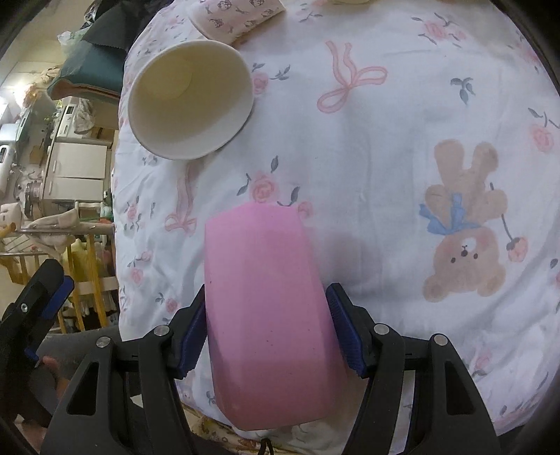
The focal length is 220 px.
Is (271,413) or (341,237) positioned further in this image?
(341,237)

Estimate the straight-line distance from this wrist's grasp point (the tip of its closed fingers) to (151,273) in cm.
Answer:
15.6

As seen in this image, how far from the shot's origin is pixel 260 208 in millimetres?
91

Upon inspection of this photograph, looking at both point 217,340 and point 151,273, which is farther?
point 151,273

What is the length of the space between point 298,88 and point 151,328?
10.81 inches

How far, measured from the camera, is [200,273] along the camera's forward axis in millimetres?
163

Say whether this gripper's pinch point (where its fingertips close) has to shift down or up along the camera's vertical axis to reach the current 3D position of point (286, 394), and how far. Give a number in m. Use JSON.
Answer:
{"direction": "down", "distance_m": 0.026}

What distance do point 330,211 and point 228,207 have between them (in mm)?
74

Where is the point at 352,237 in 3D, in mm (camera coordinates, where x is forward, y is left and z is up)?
(104, -42, -2)

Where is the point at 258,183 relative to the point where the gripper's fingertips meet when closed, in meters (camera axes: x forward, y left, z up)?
(0.009, 0.009, 0.068)

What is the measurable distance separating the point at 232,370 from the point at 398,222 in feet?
0.321

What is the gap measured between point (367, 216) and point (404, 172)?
0.030 metres

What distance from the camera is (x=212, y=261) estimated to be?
0.089m

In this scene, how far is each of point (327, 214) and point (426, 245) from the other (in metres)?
0.054

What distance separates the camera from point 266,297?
0.075 m

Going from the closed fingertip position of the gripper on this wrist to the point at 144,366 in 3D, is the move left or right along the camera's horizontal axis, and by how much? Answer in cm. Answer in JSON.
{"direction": "left", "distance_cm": 4.3}

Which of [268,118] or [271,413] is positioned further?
[268,118]

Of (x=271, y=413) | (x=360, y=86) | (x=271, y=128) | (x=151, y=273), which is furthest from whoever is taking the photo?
(x=151, y=273)

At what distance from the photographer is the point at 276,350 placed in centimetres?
7.0

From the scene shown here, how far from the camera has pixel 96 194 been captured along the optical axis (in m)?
1.751

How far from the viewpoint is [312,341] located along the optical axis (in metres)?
0.074

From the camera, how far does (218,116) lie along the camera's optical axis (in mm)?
140

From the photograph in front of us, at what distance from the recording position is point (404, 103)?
84 millimetres

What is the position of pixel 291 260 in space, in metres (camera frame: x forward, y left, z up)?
(0.082, -0.008, -0.011)

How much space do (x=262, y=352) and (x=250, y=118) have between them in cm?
14.7

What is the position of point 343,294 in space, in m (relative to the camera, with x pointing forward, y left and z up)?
(0.097, -0.035, -0.030)

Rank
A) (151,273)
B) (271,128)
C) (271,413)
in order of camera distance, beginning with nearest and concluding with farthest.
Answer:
(271,413), (271,128), (151,273)
